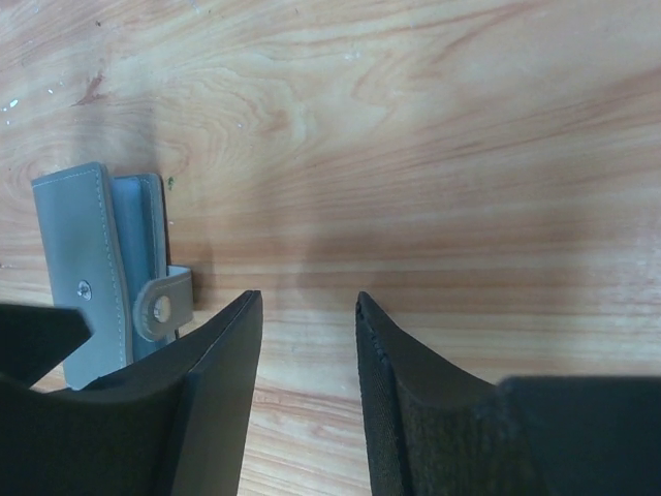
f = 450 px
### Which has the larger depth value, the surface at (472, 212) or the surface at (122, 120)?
the surface at (122, 120)

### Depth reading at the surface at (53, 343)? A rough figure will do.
0.14 m

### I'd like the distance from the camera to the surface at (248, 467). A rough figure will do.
0.19 m

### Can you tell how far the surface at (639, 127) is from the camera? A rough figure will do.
0.11 m

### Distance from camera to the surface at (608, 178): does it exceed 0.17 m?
no

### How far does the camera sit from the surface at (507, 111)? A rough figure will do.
0.12 m

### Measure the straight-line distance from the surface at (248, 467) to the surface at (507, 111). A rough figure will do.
0.17 m

